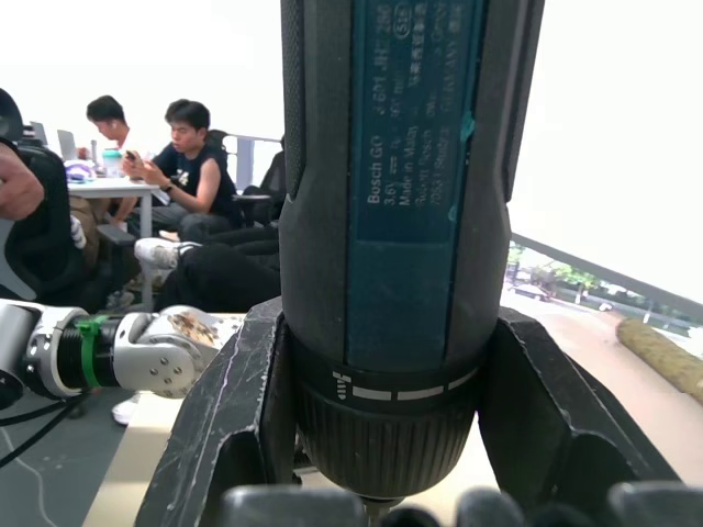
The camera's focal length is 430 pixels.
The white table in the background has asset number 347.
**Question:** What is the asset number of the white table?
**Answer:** Asset number 347

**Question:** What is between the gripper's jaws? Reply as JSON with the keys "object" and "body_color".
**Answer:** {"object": "electric screwdriver", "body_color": "black"}

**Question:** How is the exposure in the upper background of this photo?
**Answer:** The upper background is very bright and washed out to white.

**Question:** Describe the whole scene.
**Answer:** A black tool with a blue-green label panel stands upright close to the camera, between two dark gripper jaws. Behind it, people sit around a white table in a bright indoor space, and part of a white and silver robot arm shows on the left. On the right, trees and vehicles can be seen outside.

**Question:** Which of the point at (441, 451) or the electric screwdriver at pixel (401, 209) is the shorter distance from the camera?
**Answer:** electric screwdriver at pixel (401, 209)

